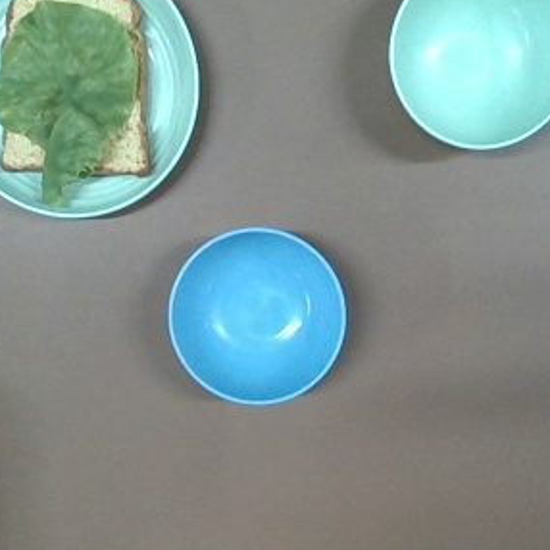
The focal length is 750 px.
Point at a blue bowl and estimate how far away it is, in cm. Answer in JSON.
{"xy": [256, 299], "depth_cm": 59.8}
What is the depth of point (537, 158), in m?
0.590
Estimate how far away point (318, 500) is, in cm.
65.1
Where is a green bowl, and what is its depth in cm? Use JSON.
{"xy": [483, 52], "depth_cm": 56.6}
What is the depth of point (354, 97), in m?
0.583
